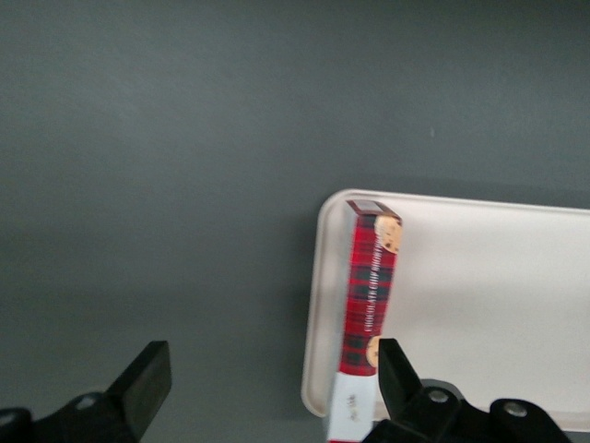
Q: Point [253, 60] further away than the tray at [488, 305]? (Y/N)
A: N
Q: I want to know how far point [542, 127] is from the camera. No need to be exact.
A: ~34 centimetres
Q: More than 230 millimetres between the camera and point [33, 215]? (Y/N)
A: Y
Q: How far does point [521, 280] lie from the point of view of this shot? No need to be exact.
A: ~37 centimetres
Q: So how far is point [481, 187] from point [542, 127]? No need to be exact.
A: ~8 centimetres
